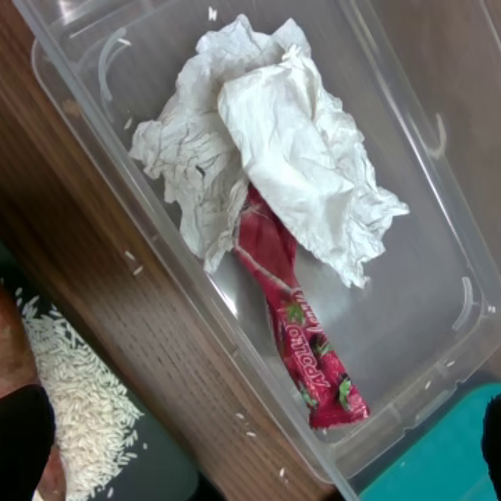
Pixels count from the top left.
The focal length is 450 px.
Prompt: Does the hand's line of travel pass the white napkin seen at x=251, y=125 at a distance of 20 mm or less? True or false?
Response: false

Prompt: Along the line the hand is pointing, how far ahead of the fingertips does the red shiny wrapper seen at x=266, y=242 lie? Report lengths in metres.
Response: 0.15 m

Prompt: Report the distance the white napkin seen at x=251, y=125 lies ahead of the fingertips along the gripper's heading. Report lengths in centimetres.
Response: 15 cm

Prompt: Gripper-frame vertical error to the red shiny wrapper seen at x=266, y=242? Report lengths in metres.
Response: down by 0.03 m

